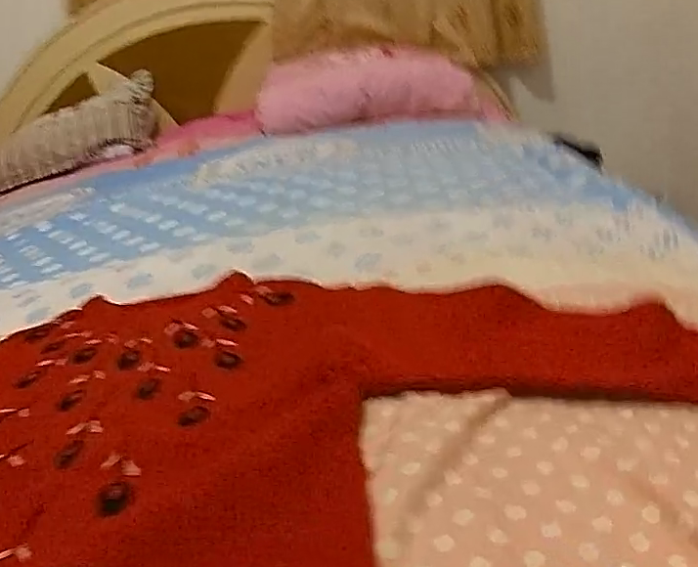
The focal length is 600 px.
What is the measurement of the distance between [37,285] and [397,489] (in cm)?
59.4

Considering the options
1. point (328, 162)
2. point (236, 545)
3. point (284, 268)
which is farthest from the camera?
point (328, 162)

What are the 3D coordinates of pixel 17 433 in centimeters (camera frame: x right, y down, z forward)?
(-22.6, 9.3, 35.8)

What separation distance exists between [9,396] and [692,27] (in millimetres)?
2066

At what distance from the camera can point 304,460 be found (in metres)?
0.295

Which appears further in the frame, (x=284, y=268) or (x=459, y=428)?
(x=284, y=268)

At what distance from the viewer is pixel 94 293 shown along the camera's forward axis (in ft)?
2.017

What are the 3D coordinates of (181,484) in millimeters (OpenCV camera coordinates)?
(-87, 102, 292)

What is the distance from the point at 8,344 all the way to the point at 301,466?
1.288 feet

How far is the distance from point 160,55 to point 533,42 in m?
1.197

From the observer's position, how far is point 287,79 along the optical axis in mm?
1583

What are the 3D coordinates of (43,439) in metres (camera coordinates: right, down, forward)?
(-0.200, 0.094, 0.350)

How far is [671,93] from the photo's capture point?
6.124ft

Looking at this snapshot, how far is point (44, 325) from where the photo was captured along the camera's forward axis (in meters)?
0.553

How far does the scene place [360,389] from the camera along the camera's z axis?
13.70 inches

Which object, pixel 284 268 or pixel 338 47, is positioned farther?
pixel 338 47

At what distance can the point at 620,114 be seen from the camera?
196.4 cm

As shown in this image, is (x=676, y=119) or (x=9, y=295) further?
(x=676, y=119)

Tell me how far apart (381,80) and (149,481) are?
1.316 m

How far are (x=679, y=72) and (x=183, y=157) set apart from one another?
5.312 feet

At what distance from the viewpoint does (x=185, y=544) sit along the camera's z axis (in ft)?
0.826

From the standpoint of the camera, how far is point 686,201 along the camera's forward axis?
1912 mm

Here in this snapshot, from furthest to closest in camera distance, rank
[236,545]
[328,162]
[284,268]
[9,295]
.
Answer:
[328,162] > [9,295] > [284,268] > [236,545]
